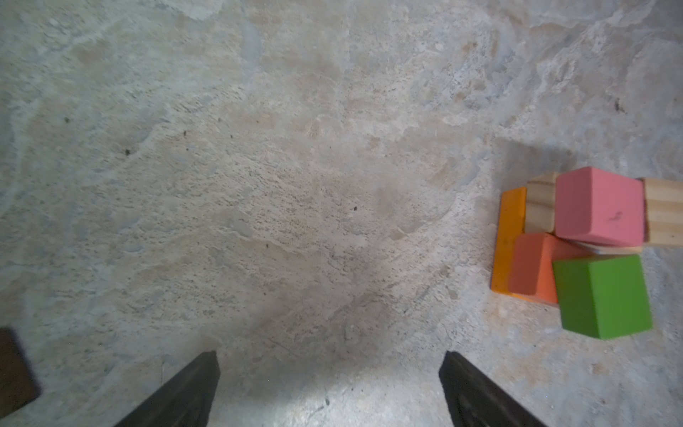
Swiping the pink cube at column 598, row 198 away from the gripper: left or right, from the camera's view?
right
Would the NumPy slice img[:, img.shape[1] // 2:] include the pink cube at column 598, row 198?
yes
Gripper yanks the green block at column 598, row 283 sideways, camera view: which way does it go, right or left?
left
